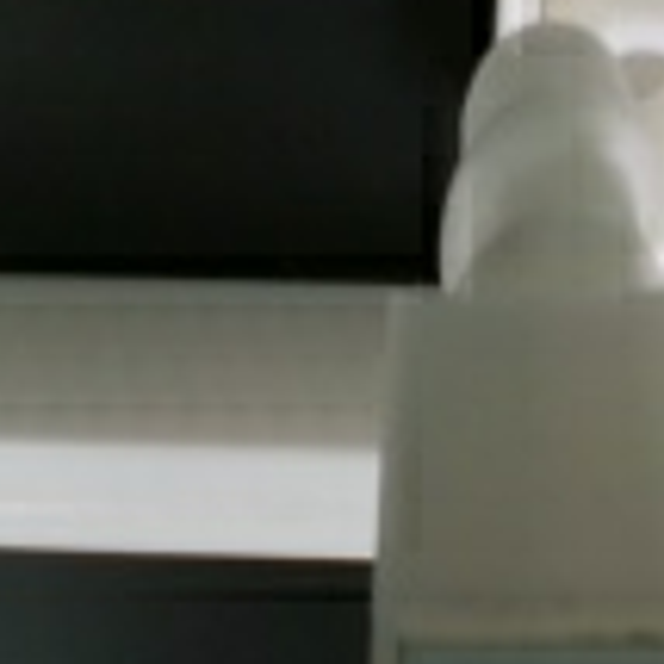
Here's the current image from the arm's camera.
Q: Estimate how far from the lens the spot at pixel <332, 394> is. (Unit: m)
A: Maybe 0.216 metres.
Q: How far is the spot at pixel <332, 394> away from the spot at pixel <238, 580>? (Unit: m)
A: approx 0.080 metres
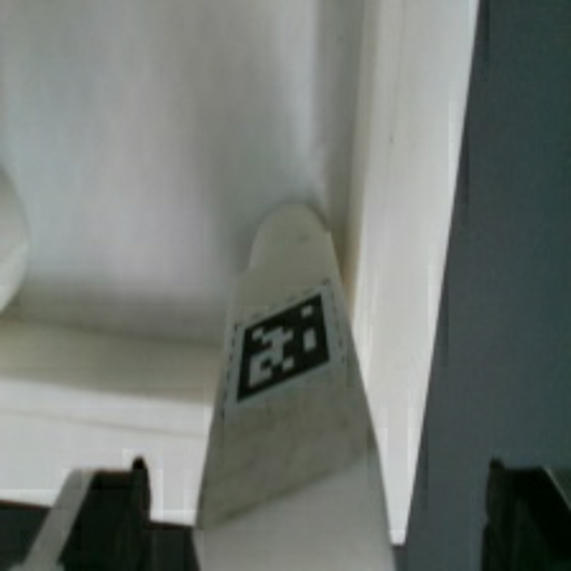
Q: Estimate how far from the lens the spot at pixel <388, 268> is. (Unit: m)
A: Maybe 0.129 metres.
Q: How far is the spot at pixel <460, 223> away from the spot at pixel <490, 424>? (Unit: m)
A: approx 0.055 metres
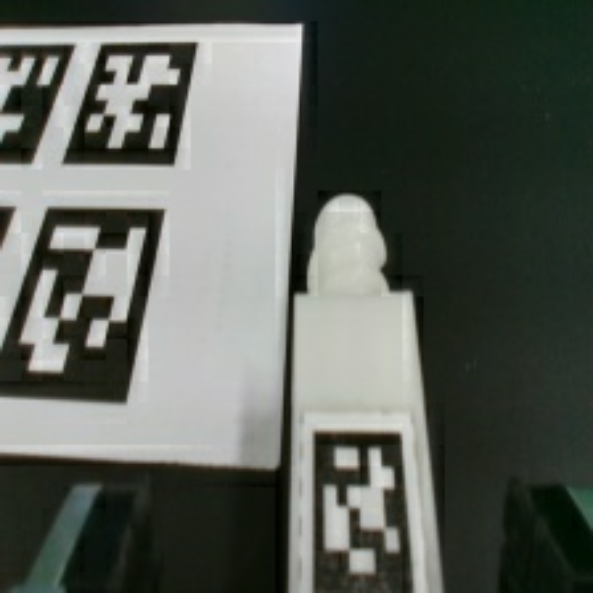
Q: Estimate how far from the lens the spot at pixel <62, 387> is. (Unit: m)
A: Maybe 0.135 metres.
Q: How far is the spot at pixel <371, 422> away from the spot at pixel <62, 387>? (Unit: m)
A: approx 0.101 metres
